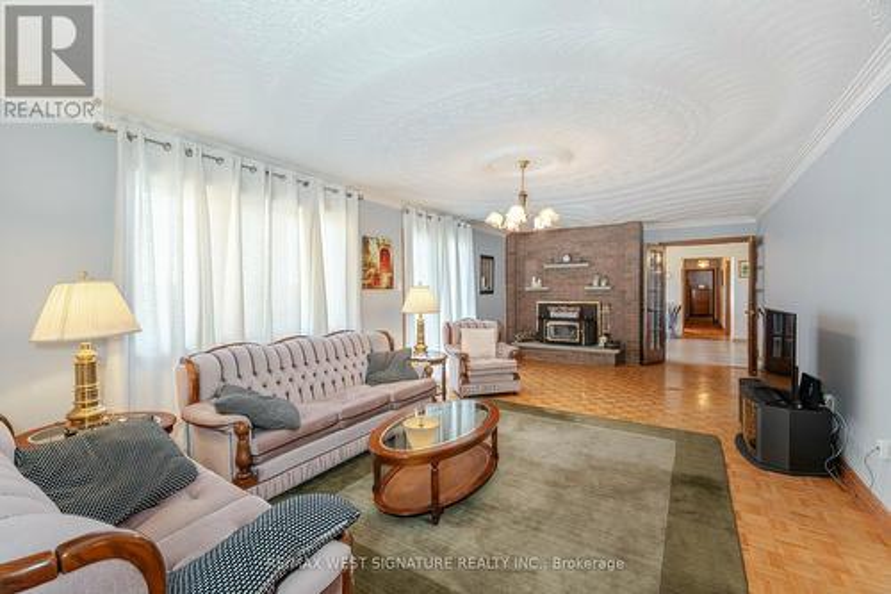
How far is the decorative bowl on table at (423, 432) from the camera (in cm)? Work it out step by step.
Endpoints: (402, 426), (439, 426)
Real span ≈ 24.8 cm
Apparent span = 439 − 402 = 37 px
Focal length ≈ 390 px
Distance = focal length × real span / apparent span = 390 × 24.8 / 37 = 261.4 cm
